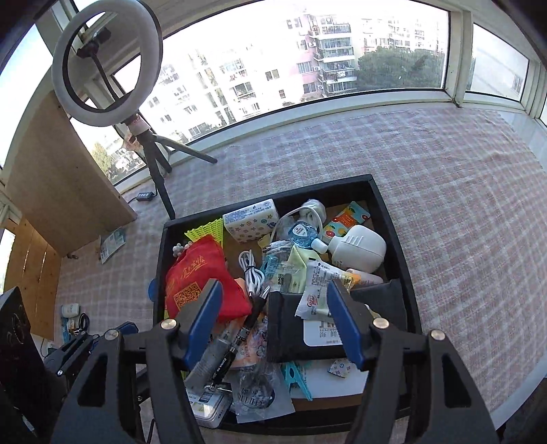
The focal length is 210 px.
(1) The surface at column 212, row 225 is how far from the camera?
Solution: ~29.1 centimeters
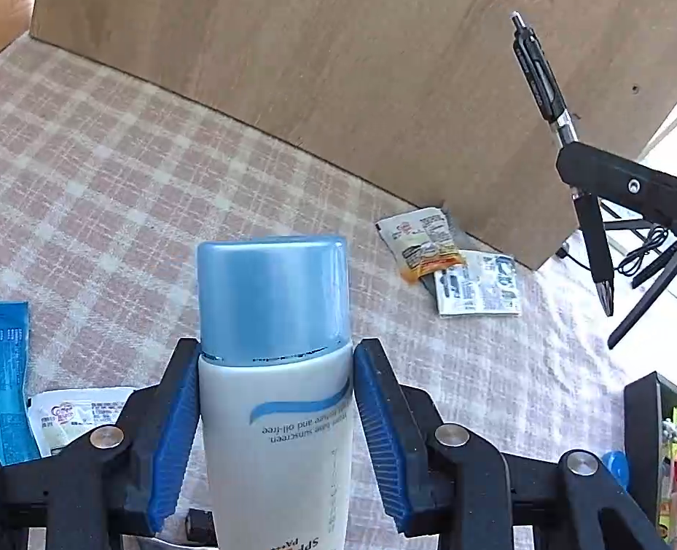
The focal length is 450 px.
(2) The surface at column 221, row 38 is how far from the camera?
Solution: ~29.2 centimeters
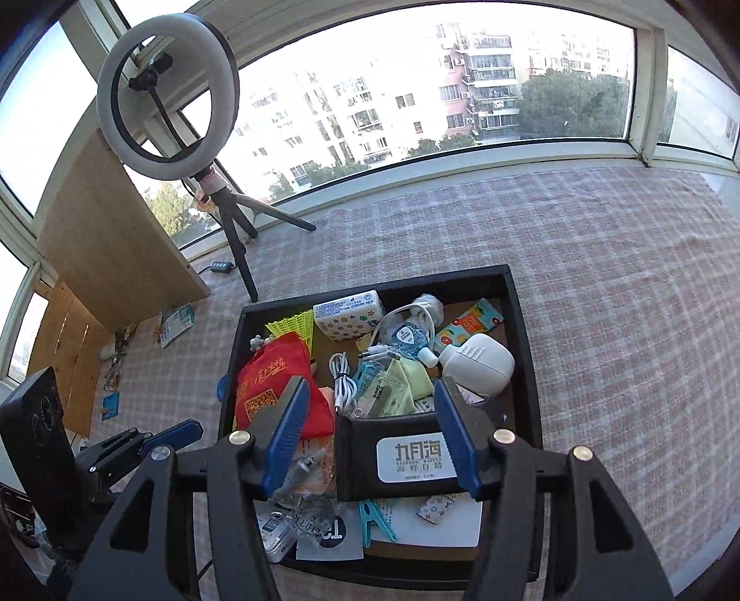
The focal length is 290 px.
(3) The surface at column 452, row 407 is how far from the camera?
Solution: ~9.3 centimeters
